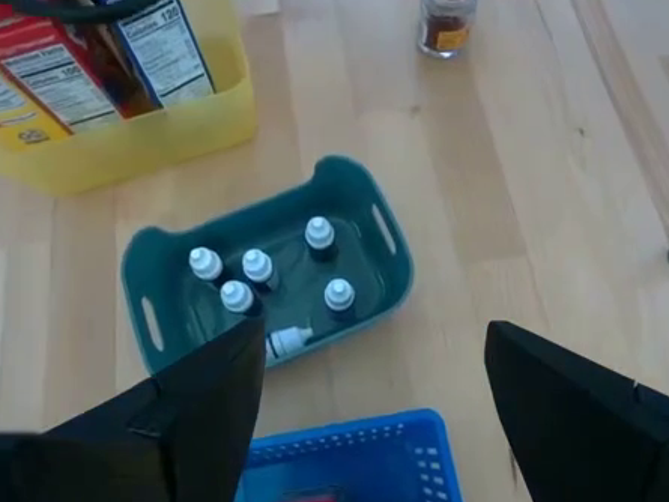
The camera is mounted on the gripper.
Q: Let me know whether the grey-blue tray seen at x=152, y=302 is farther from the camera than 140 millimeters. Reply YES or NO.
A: YES
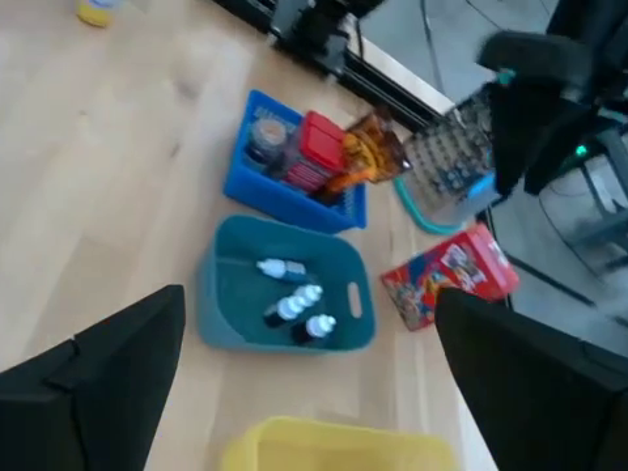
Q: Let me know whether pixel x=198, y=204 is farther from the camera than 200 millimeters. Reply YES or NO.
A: YES
